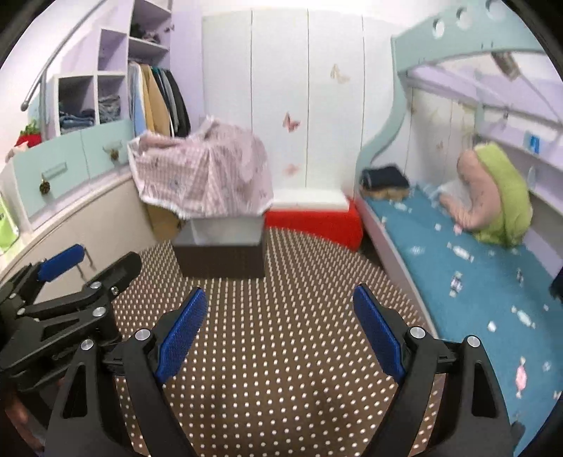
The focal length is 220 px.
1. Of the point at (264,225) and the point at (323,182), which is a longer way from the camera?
point at (323,182)
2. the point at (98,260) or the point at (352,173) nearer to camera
point at (98,260)
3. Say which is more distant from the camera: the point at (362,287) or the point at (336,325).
point at (336,325)
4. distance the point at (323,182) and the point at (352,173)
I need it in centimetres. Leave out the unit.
23.2
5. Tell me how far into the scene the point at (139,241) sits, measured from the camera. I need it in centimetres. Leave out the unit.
95.8
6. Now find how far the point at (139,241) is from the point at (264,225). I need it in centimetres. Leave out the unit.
91.7
